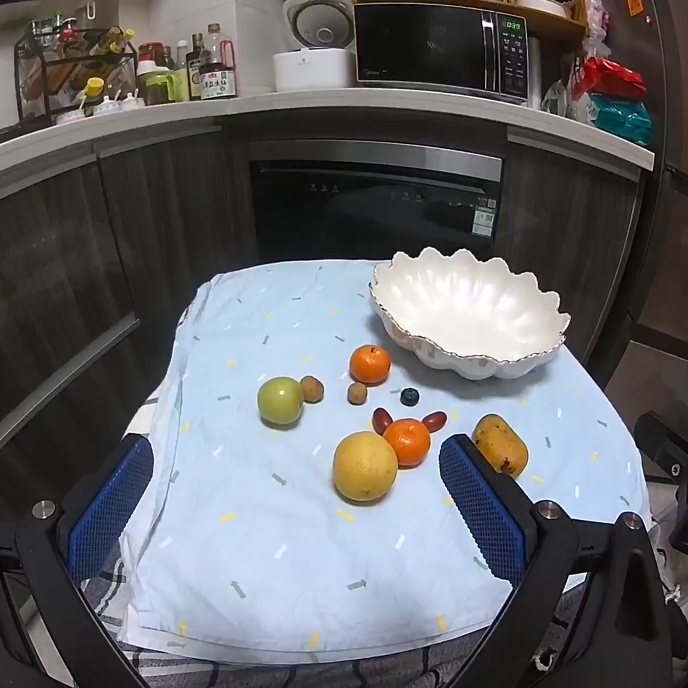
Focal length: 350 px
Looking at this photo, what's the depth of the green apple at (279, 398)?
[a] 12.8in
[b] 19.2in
[a] 12.8in
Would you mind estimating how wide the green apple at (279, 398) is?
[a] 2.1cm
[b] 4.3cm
[b] 4.3cm
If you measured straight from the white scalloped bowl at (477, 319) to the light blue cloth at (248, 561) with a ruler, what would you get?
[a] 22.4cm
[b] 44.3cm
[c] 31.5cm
[b] 44.3cm
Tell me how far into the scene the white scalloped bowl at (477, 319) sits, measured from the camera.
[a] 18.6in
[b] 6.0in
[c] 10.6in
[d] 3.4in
[a] 18.6in
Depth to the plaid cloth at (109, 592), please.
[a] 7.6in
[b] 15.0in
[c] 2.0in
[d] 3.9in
[a] 7.6in
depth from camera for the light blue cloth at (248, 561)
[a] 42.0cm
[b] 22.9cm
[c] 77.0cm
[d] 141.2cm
[b] 22.9cm
